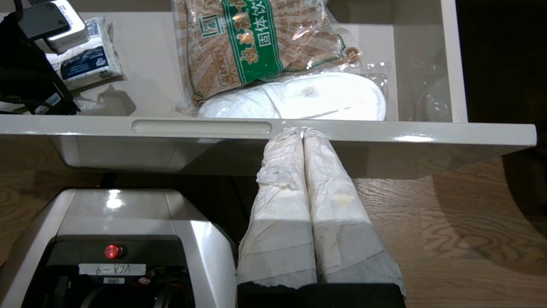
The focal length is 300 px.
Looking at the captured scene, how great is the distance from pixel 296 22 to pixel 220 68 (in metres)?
0.112

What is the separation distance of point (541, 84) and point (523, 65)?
0.223 feet

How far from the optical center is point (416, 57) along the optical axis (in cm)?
33.8

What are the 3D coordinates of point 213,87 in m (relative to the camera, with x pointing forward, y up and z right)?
(0.402, 0.087, -0.077)

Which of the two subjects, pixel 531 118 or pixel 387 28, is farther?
pixel 531 118

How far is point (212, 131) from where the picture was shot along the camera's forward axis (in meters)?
0.270

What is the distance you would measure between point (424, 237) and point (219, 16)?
0.656m

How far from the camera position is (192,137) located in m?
0.272

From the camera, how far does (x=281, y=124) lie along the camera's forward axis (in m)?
0.265

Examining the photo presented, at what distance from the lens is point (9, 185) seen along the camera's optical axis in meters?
0.825

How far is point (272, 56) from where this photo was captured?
0.394 metres

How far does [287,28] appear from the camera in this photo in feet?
1.278

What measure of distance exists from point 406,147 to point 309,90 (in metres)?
0.155

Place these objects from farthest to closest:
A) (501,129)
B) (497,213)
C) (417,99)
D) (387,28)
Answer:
(497,213), (387,28), (417,99), (501,129)

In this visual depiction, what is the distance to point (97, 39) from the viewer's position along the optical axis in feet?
1.490

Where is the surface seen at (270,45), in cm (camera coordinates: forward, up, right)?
(39.1, 13.8, -0.2)

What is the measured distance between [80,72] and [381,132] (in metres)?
0.429

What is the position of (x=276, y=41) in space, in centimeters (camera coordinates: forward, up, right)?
(39.2, 14.3, 0.5)

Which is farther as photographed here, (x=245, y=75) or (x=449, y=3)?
(x=245, y=75)

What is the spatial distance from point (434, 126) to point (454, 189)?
59.0 centimetres

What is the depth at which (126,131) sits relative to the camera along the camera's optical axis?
0.276m

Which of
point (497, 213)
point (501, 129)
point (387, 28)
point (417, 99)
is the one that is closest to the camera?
point (501, 129)
